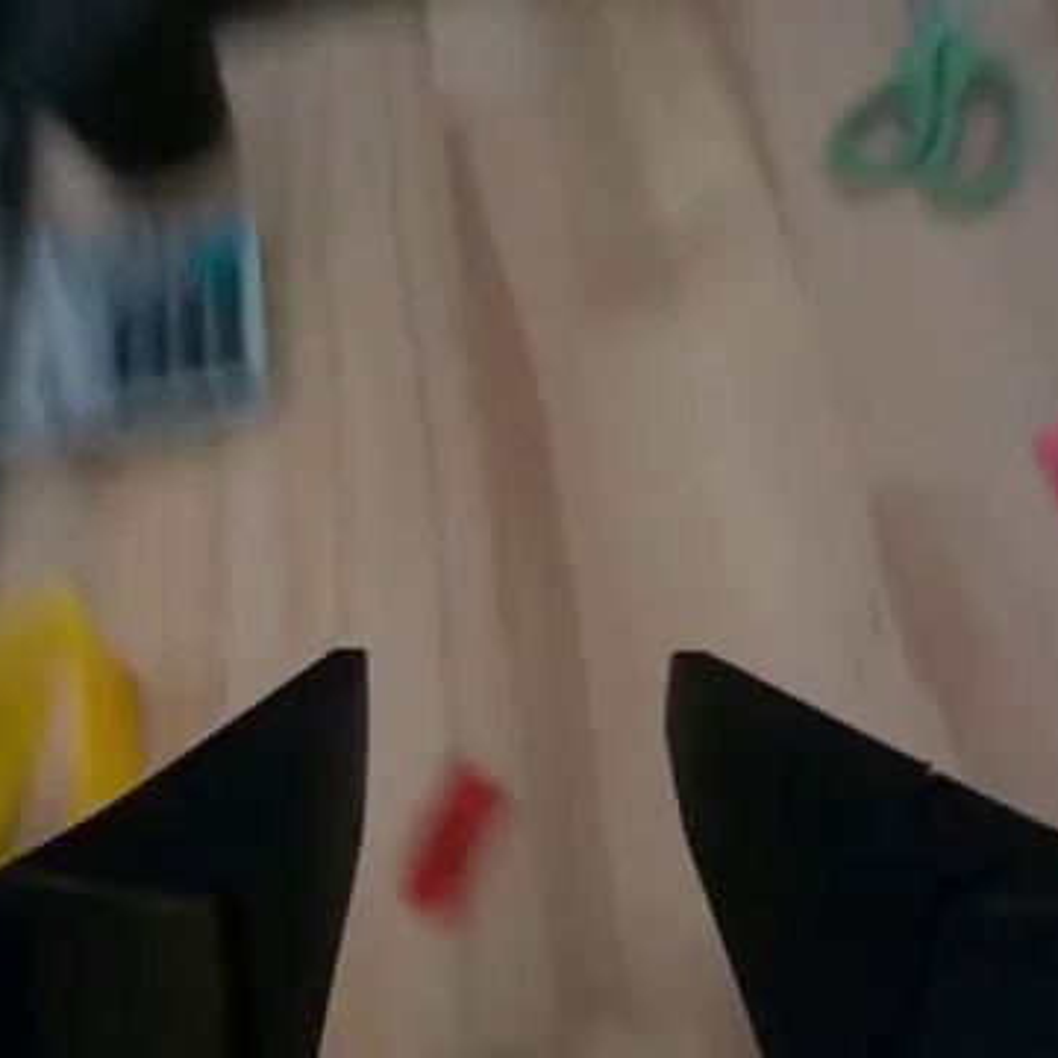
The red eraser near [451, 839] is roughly 26 mm across.
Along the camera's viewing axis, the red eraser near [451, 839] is 334 mm out.
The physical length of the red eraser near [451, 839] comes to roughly 54 mm.
